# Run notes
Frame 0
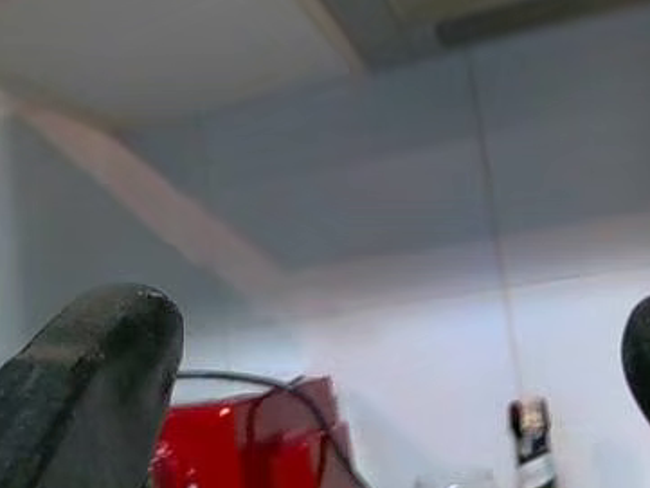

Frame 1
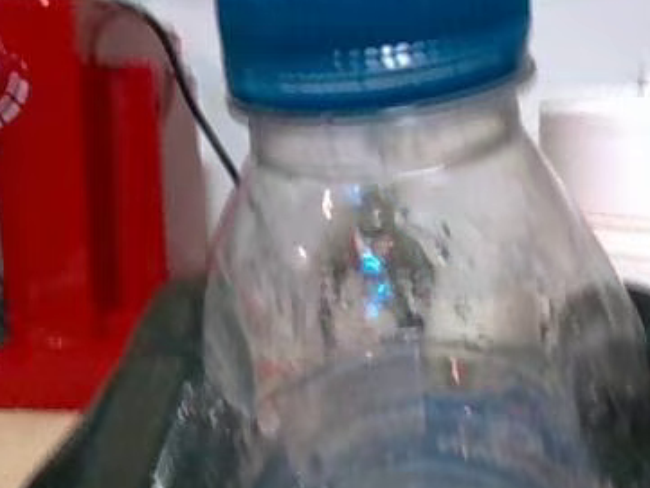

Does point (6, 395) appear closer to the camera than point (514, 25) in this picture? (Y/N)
N

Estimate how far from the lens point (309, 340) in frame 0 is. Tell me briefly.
Estimated at 0.695 meters.

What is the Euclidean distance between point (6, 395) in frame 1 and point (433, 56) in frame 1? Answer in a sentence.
My estimate is 0.487 meters.

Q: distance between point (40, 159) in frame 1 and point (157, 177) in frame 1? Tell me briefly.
~0.076 meters

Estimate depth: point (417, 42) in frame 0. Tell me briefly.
Approximately 0.691 meters.

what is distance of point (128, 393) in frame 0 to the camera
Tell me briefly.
Roughly 0.082 meters.

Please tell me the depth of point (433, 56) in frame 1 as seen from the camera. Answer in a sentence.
It's about 0.063 meters away.

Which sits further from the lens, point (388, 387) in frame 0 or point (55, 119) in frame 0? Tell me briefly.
Point (55, 119) in frame 0.

